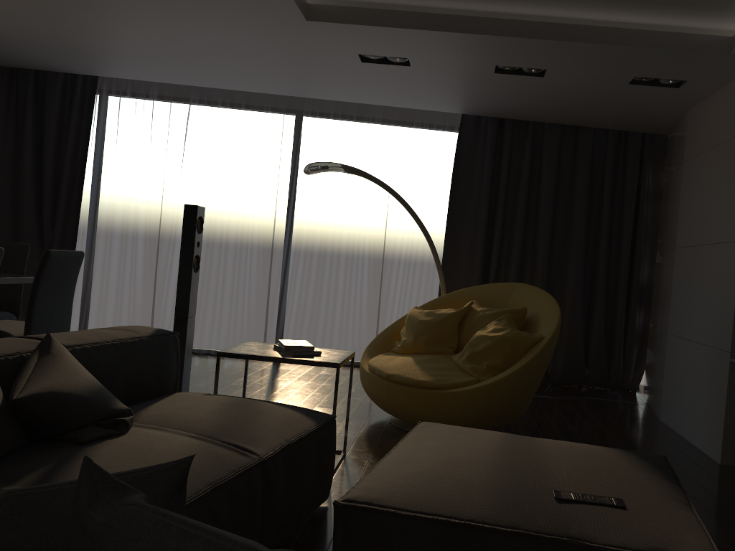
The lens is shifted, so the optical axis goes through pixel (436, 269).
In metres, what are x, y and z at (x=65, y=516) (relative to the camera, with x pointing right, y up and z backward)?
(-0.43, -0.29, -0.73)

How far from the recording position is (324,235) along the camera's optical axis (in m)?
6.28

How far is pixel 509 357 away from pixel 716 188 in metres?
1.91

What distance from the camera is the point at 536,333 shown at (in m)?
4.12

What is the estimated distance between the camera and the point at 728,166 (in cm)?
421

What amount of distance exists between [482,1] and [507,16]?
0.73 feet

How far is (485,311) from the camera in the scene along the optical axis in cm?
442

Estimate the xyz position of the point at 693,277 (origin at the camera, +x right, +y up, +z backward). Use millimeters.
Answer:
(1889, -60, -4658)

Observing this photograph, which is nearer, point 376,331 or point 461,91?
point 461,91

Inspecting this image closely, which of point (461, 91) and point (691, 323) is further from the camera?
point (461, 91)

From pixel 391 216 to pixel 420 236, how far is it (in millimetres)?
357

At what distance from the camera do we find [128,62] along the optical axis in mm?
5160

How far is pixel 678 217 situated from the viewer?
16.7 feet

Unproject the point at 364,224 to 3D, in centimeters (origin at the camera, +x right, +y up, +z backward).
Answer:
(-72, 45, -625)

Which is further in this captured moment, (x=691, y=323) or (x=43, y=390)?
(x=691, y=323)

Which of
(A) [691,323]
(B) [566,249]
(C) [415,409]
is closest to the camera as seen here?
(C) [415,409]

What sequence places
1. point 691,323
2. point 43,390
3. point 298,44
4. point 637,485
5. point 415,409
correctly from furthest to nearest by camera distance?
point 691,323 > point 298,44 > point 415,409 > point 637,485 > point 43,390

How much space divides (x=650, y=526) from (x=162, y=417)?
1670 millimetres

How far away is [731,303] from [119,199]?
546 cm

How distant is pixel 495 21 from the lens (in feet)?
12.6

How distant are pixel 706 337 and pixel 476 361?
5.37 feet

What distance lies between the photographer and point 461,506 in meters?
1.77

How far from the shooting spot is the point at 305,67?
4.84 m
